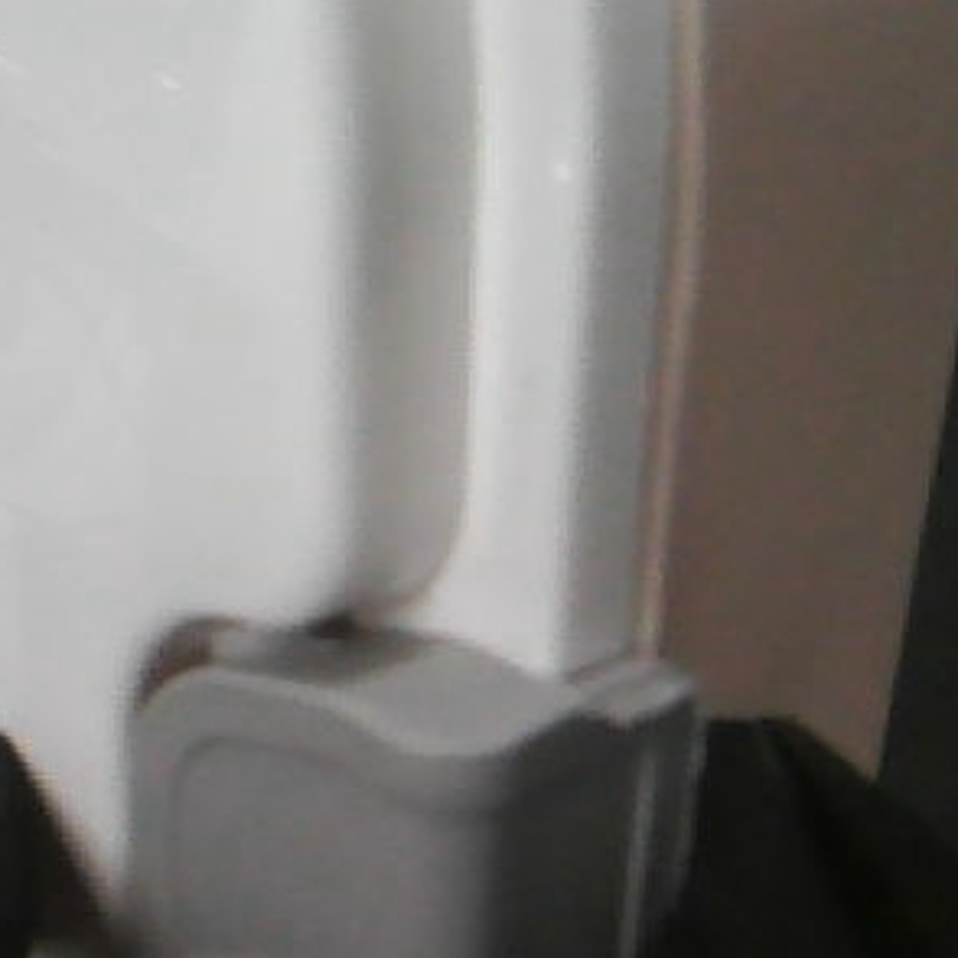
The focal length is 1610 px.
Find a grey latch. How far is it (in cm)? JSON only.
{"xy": [412, 855], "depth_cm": 8.3}
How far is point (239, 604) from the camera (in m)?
0.096
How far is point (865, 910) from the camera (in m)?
0.088
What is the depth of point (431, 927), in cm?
8.4
